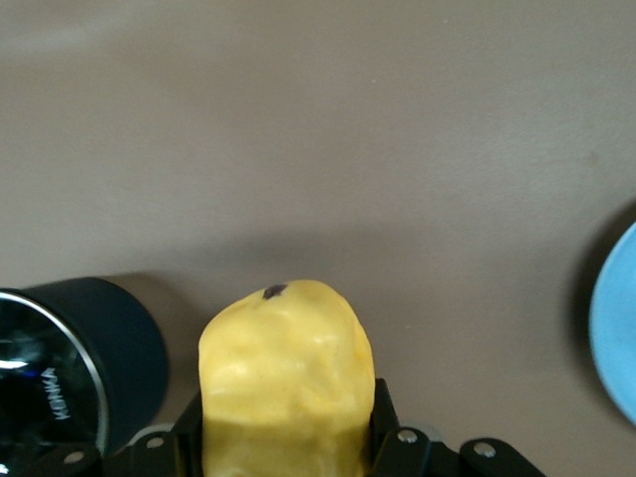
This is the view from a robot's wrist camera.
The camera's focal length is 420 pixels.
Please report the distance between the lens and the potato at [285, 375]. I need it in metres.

0.11 meters

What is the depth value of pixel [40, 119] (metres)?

0.37 meters

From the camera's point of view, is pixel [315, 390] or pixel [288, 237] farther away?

pixel [288, 237]

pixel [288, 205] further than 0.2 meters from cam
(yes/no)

yes

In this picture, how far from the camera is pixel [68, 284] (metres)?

0.34 meters

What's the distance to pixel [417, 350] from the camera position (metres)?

0.32 meters

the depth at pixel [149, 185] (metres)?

0.36 meters

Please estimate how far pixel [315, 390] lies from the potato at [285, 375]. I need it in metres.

0.01 meters

